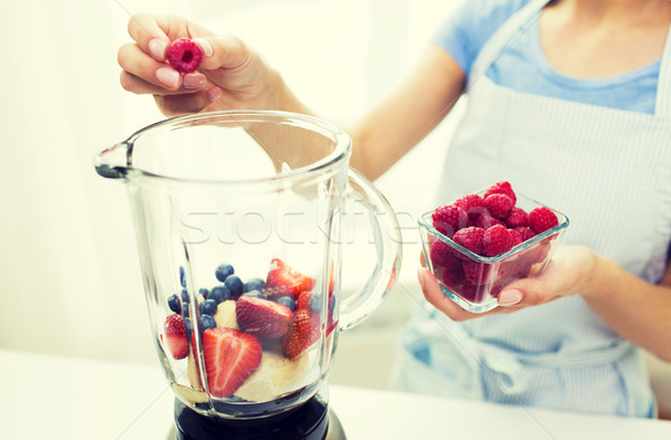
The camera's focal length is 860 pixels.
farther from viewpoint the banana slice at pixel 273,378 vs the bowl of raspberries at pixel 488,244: bowl of raspberries
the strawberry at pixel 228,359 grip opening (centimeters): 3.1
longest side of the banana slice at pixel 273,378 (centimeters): 4.5
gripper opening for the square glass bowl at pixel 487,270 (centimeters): 8.8
